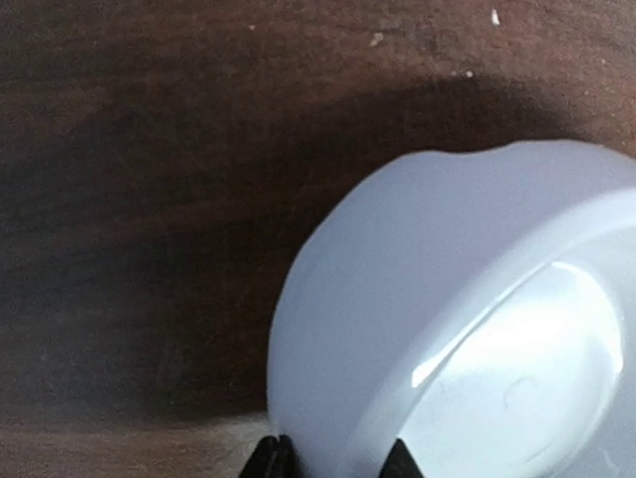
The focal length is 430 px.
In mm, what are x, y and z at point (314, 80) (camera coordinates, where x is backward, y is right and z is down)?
(-107, -1, -42)

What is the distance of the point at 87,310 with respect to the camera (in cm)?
10.9

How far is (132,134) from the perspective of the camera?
0.103m

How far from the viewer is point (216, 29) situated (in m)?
0.101

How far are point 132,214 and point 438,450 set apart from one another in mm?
116

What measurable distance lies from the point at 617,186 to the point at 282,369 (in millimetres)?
81

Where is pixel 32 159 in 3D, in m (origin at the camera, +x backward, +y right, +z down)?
(-0.100, -0.081, -0.022)

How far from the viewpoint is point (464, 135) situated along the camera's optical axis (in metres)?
0.114

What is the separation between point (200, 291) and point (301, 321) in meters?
0.035

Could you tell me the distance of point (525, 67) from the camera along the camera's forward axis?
0.113 metres

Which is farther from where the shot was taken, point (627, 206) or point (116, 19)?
point (116, 19)

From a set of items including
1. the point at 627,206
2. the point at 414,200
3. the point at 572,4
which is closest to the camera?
the point at 627,206

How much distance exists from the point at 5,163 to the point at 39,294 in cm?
3.9

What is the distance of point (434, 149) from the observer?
113 mm

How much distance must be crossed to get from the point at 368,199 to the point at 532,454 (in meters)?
0.110

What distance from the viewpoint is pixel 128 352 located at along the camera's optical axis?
0.369 feet

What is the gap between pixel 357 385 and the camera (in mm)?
68

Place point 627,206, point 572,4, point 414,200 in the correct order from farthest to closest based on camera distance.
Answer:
point 572,4
point 414,200
point 627,206

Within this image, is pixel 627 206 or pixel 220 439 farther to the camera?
pixel 220 439

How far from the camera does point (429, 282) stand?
2.68 inches

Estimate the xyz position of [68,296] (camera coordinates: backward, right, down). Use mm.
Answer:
(-108, -72, 17)

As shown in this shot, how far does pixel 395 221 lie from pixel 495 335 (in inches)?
2.22
